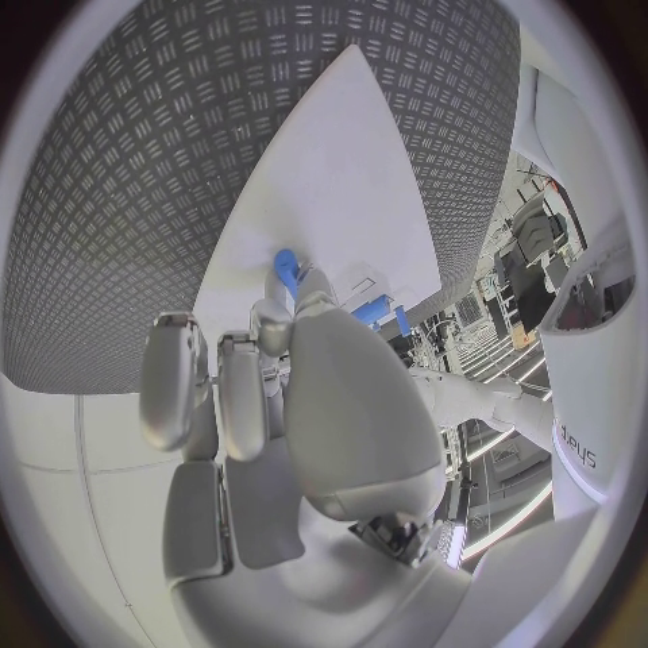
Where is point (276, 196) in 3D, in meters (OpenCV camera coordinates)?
(-0.022, -0.053, 0.085)

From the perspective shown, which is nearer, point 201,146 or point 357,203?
point 201,146

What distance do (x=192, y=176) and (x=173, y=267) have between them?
5.7 centimetres

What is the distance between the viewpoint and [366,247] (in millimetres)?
142

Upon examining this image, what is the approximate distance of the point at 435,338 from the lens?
708 mm

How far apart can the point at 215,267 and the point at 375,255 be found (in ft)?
0.428

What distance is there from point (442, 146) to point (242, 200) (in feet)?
0.409

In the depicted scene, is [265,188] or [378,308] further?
[378,308]

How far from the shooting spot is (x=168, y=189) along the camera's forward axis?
5.8 centimetres

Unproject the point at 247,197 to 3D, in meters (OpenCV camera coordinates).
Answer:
(-0.035, -0.051, 0.080)

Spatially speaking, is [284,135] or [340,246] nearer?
[284,135]

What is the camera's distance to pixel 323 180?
0.085m

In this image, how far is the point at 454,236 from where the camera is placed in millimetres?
175

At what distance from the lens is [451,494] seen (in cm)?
160.9

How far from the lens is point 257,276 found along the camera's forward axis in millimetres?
130

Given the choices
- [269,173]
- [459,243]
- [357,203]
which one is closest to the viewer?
[269,173]

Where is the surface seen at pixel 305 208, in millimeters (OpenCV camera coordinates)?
(-7, -52, 96)

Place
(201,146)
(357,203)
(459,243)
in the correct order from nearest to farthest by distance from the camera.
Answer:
(201,146) → (357,203) → (459,243)

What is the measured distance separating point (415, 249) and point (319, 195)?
12.5 cm

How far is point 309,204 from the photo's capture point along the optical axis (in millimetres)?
95

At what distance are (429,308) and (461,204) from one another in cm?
37.1

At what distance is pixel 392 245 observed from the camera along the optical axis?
0.150 m

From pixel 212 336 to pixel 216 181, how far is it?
148 mm
